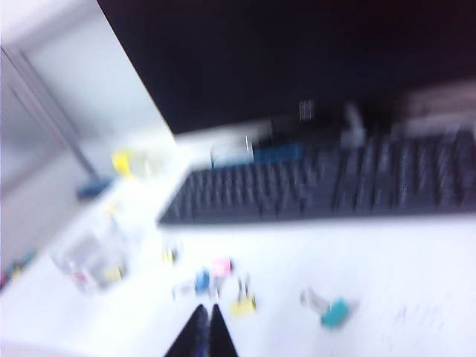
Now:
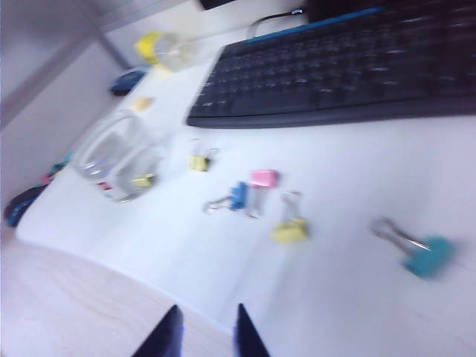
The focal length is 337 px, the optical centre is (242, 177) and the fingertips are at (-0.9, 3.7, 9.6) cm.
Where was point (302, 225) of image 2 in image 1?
[251, 301]
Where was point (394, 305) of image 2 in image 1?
[314, 350]
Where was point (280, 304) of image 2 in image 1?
out of view
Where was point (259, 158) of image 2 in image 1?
[218, 251]
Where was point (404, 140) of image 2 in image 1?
[319, 237]
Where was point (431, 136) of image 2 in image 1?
[335, 234]
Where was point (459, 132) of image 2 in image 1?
[352, 232]
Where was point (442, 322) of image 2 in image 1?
out of view
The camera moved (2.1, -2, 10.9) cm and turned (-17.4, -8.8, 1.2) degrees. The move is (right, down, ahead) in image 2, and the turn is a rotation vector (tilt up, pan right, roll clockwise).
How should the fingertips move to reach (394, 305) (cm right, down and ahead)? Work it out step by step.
In image 1: (314, 350)
Lens distortion: small
With the camera's turn undone = (314, 350) rotated by (17.4, 8.8, -1.2) degrees = (363, 238)
Shift in y = 238 - 305 = -67 px
Pixels from centre = 238 - 177 = 61 px
Depth = (focal length · move down - pixels from centre · move ahead) / shift = (337 · (-2) - 61 · 10.9) / (-67) = (-674 - 664.9) / (-67) = -1338.9 / (-67) = 20.0 cm
Right of the camera ≈ 8.9 cm
Down from the camera ≈ 7.5 cm
Offset = (right, down, depth) - fingertips = (8.9, 7.5, 20.0) - (-0.9, 3.7, 9.6) = (9.8, 3.8, 10.4) cm
If I closed now, would that point be between the fingertips? no
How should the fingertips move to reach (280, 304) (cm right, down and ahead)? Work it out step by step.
In image 1: out of view, so can't triangulate
Estimated depth ≈ 23.3 cm
Right of the camera = (x - centre x) · depth / focal length = (280 - 242) · 23.3 / 337 = 2.6 cm
Down from the camera = (y - centre y) · depth / focal length = (304 - 177) · 23.3 / 337 = 8.8 cm
Offset = (right, down, depth) - fingertips = (2.6, 8.8, 23.3) - (-0.9, 3.7, 9.6) = (3.5, 5.1, 13.7) cm
If I closed now, would that point be between the fingertips? no
